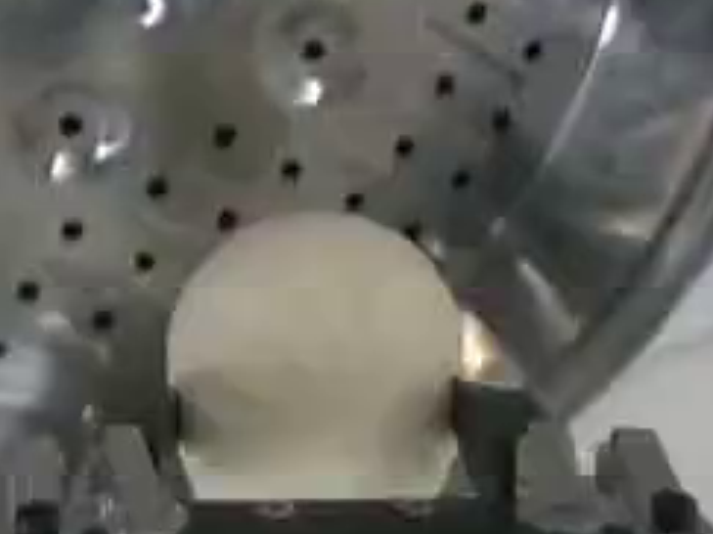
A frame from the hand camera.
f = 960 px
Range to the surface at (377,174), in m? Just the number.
0.295

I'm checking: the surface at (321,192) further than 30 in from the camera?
No.

